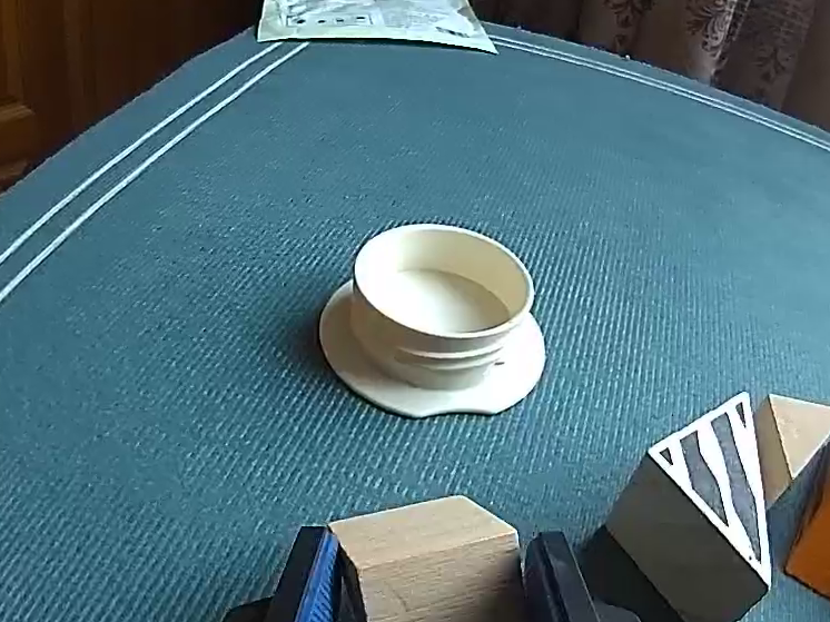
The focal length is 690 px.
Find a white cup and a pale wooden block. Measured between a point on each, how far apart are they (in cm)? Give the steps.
White cup: at (435, 305), depth ≈ 18.5 cm
Pale wooden block: at (435, 571), depth ≈ 11.1 cm
Gap in the image plane ≈ 5.1 cm
Depth gap = 18.5 - 11.1 = 7.4 cm
Distance = sqrt(gap in the image plane^2 + depth gap^2) = sqrt(5.1^2 + 7.4^2) = 9.0 cm
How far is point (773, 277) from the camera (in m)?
0.256
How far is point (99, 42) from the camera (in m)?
0.771
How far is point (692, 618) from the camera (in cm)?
14.0
